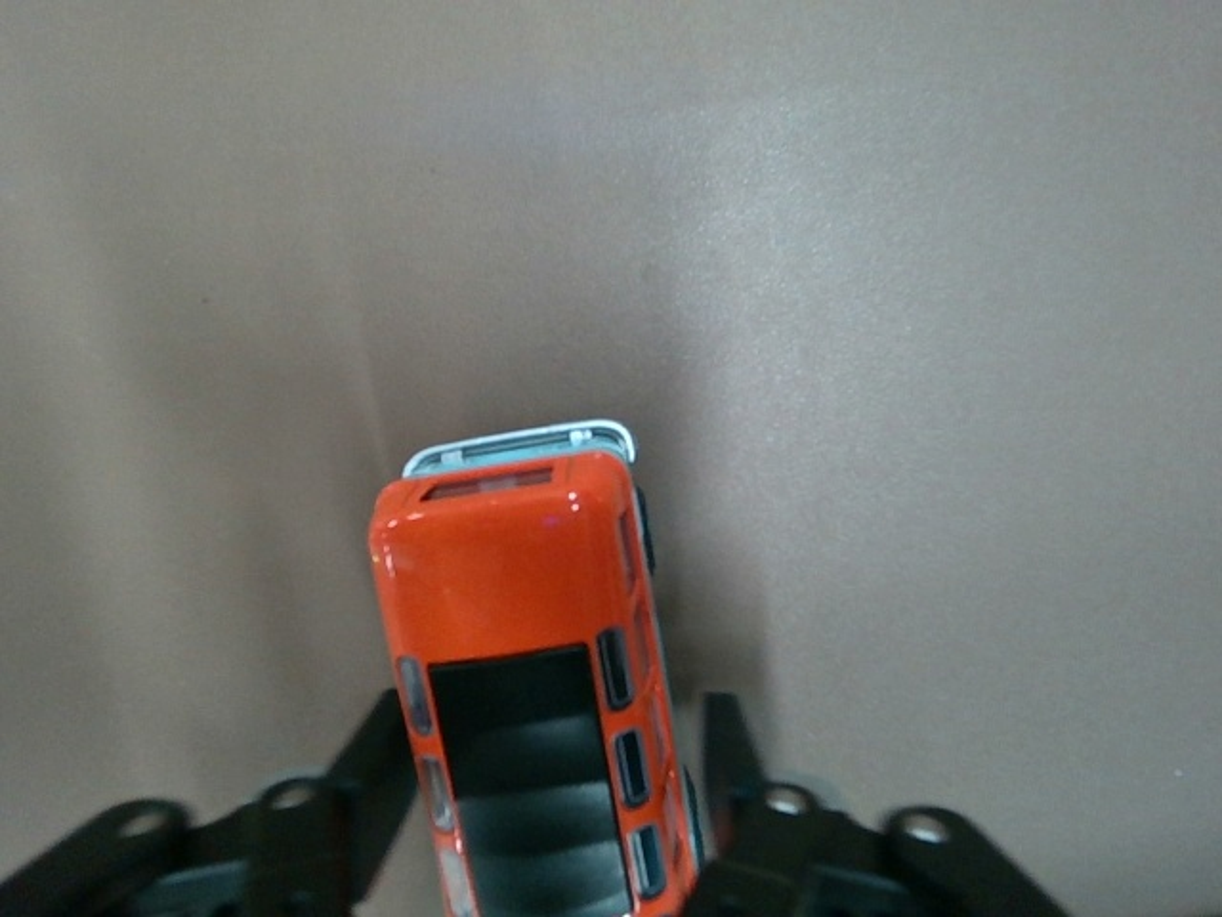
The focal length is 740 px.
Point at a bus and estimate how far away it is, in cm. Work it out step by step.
Pixel: (510, 553)
Opposite edges: (401, 704), (663, 661)
Apparent size = sqrt((663 - 401)**2 + (704 - 661)**2) = 266 px
Actual size ~ 4.7 cm
Depth = focal length * actual size / apparent size = 740 * 4.7 / 266 = 13.1 cm
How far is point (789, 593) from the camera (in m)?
0.17
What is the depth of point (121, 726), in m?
0.17
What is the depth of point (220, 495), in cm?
16.4
